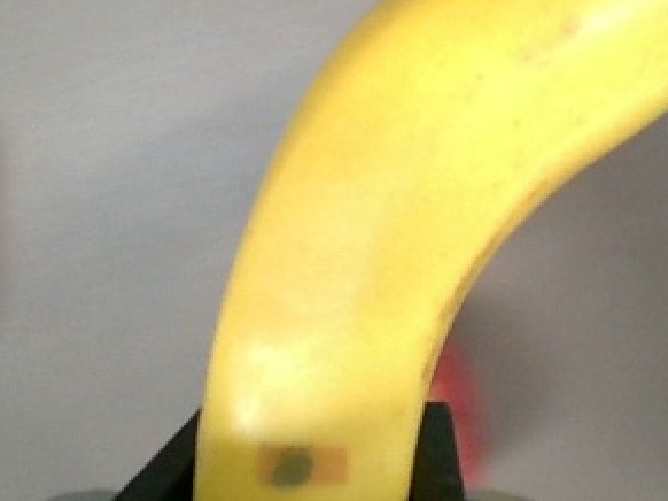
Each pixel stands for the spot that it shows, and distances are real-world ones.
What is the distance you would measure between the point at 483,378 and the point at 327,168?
0.194m

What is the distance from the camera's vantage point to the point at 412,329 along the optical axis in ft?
0.406

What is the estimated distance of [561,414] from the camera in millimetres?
299

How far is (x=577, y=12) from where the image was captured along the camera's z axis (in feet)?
0.375

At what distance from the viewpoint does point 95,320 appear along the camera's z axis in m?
0.323

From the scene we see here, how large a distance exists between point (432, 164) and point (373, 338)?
0.025 metres

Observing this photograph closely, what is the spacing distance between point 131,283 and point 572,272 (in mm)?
150

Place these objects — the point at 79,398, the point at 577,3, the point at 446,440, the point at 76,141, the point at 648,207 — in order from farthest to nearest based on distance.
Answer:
the point at 79,398 > the point at 76,141 > the point at 648,207 > the point at 446,440 > the point at 577,3

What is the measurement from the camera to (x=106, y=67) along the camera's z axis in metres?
0.299

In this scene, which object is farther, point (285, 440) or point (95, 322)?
point (95, 322)

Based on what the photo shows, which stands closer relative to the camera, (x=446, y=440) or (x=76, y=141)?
(x=446, y=440)

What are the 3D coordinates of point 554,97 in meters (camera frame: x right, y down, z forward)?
(0.029, -0.020, 0.116)

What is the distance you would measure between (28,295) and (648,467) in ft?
0.727

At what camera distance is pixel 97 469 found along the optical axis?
13.35 inches

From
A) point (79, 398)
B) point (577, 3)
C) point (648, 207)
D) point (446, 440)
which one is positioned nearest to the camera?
point (577, 3)

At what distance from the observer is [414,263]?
0.395 ft

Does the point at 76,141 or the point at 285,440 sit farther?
the point at 76,141

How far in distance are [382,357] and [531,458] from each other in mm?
199

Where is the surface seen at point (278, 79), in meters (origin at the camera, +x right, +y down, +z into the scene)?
(-0.018, -0.056, 0.288)

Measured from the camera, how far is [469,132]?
11.7cm

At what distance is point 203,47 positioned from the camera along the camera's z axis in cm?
29.0

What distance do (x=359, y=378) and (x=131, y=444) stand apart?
230mm

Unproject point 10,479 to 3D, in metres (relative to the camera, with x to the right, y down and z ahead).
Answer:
(-0.121, 0.084, 0.349)
